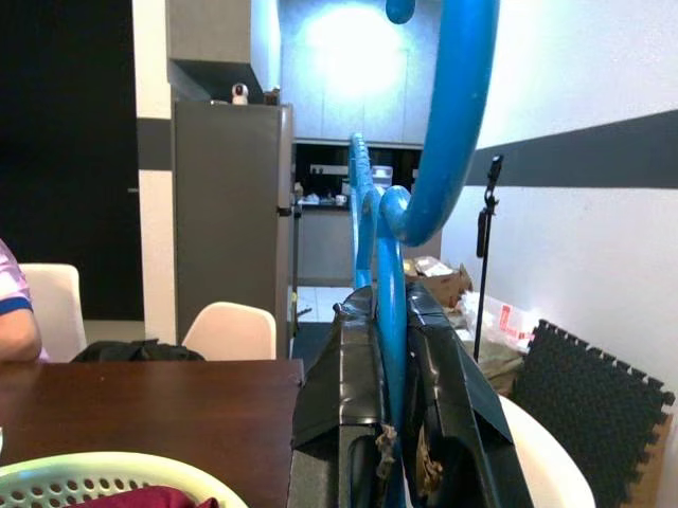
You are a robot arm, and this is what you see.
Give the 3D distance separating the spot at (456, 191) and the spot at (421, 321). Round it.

0.03 meters

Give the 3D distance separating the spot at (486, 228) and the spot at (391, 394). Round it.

1.15 meters

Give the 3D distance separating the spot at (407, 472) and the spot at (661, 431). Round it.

1.28 meters

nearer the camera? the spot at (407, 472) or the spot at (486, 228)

The spot at (407, 472)

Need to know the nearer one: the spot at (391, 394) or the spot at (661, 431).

The spot at (391, 394)

